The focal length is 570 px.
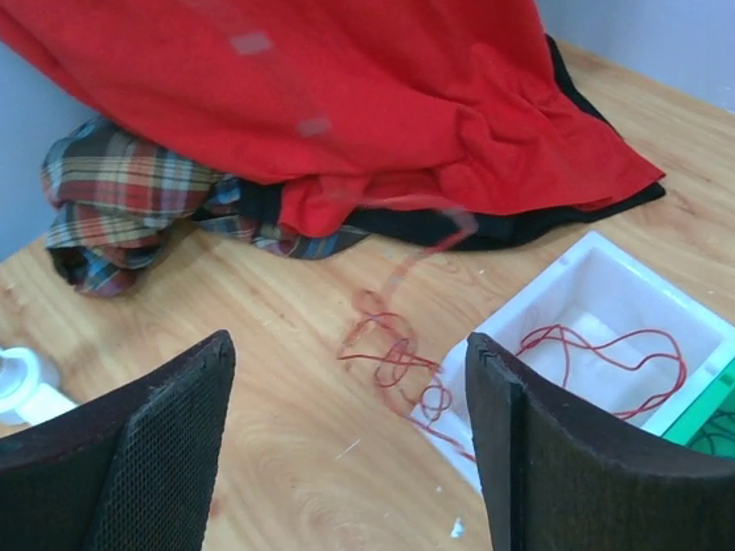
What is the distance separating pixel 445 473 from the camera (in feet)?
1.309

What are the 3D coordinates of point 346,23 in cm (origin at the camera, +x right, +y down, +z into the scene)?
(-1.8, -21.5, 47.9)

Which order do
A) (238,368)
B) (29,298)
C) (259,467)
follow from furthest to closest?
(29,298), (238,368), (259,467)

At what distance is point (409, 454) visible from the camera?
16.14 inches

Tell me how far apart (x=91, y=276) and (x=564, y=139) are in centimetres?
44.5

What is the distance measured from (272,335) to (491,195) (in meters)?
0.225

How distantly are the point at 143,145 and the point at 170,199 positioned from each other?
0.162 feet

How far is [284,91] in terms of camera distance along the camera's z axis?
0.453 meters

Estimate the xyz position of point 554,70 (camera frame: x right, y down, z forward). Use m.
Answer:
(0.187, -0.205, 0.560)

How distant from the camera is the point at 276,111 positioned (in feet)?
1.482

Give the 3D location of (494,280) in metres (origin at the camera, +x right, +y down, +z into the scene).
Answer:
(0.108, 0.004, 0.481)

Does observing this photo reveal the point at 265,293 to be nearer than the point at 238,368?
No

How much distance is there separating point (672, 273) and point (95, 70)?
0.479m

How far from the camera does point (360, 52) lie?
0.501 m

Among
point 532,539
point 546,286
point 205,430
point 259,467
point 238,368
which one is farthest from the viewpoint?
point 238,368

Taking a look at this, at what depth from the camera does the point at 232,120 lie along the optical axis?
0.451m

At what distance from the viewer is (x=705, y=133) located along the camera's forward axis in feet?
1.773

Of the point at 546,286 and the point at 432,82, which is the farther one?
the point at 432,82

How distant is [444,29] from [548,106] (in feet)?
0.428

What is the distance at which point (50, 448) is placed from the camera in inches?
2.91

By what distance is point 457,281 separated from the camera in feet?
1.590

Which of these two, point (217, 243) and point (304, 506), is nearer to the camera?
point (304, 506)

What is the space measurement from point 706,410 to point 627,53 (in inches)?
16.83
